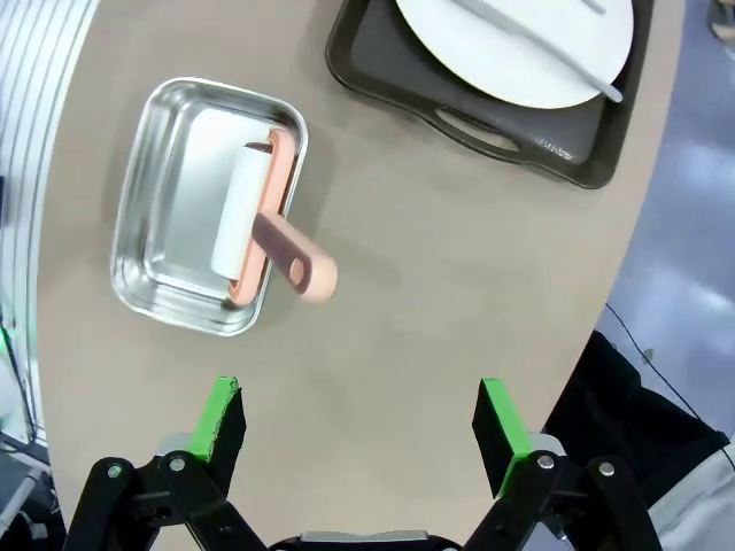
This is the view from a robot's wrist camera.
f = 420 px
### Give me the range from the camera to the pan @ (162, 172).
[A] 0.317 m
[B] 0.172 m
A

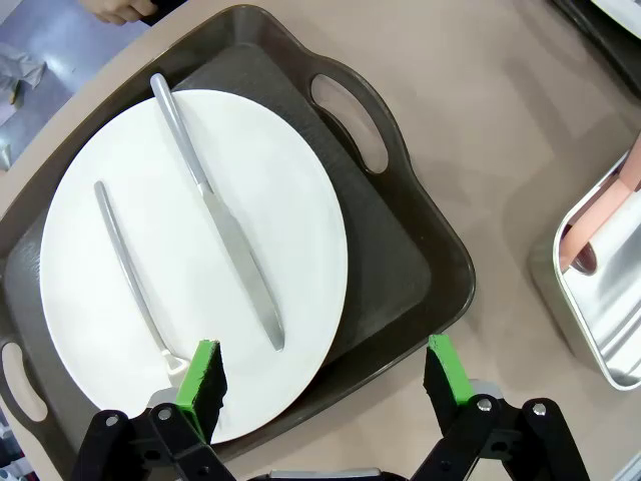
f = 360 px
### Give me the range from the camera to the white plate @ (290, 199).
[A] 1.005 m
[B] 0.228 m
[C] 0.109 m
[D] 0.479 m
B

